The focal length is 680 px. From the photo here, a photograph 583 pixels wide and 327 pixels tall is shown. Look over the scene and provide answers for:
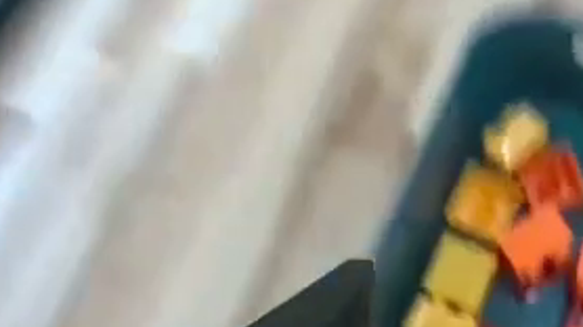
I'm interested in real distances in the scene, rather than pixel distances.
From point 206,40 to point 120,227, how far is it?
0.131m

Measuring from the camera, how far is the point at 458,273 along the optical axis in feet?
1.099

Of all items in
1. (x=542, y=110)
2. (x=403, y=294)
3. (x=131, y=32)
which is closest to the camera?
(x=403, y=294)

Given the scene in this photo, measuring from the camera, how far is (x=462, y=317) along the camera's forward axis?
326 mm

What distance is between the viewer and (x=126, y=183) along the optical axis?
1.451 ft

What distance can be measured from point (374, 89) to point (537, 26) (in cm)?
12.0

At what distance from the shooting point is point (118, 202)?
17.30 inches

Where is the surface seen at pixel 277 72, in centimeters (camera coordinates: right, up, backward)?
(-0.6, 5.8, -44.6)

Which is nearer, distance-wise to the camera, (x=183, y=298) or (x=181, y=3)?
(x=183, y=298)

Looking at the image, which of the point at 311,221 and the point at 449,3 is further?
the point at 449,3

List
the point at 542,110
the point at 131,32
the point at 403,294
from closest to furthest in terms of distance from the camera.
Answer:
the point at 403,294, the point at 542,110, the point at 131,32

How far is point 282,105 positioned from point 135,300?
14.1cm

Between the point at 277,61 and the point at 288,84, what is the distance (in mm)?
19

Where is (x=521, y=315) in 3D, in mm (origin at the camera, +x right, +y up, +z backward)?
(120, -81, -343)

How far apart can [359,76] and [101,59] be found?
0.171 meters

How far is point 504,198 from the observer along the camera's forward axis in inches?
13.77

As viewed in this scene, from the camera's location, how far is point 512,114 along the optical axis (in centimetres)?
36.2

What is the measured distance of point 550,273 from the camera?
33.0 cm

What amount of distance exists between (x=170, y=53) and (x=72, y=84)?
0.215 feet

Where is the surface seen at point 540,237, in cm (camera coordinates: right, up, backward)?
(12.4, -3.8, -32.5)

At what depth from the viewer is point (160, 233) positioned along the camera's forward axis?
1.393 ft

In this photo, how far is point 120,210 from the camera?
1.432 ft

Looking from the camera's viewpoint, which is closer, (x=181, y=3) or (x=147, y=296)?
(x=147, y=296)
